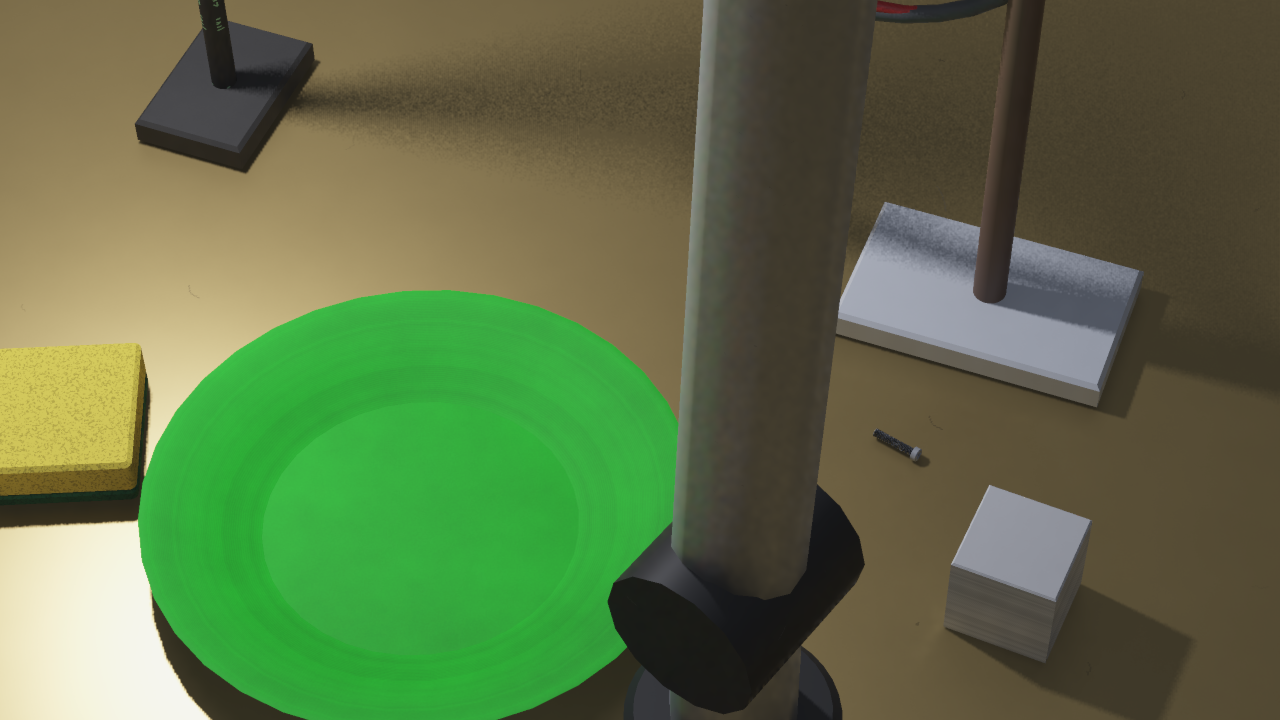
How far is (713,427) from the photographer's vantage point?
3.184 feet

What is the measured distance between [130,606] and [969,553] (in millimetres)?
359

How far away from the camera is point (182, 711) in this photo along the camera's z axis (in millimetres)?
1189

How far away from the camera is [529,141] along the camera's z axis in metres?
1.404

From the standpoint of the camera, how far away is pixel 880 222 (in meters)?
1.346

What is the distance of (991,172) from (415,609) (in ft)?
1.034

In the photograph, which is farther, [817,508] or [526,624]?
[526,624]

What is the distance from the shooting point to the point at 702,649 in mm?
1052

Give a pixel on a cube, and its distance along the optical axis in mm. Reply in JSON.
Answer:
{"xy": [1017, 573], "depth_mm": 1175}

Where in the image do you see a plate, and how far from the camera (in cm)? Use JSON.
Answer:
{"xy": [408, 507], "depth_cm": 125.2}

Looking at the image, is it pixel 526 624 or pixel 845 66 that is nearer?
pixel 845 66

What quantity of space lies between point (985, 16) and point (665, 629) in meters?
0.513

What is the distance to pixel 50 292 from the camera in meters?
1.342

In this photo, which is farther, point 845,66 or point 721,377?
point 721,377

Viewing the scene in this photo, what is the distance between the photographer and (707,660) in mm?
1055

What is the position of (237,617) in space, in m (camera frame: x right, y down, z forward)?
(-0.170, 0.109, 1.205)

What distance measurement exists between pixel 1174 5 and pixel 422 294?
0.432m

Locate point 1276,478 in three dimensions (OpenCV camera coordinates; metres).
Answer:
(0.282, 0.053, 1.264)

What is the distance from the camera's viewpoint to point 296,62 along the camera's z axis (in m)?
1.421
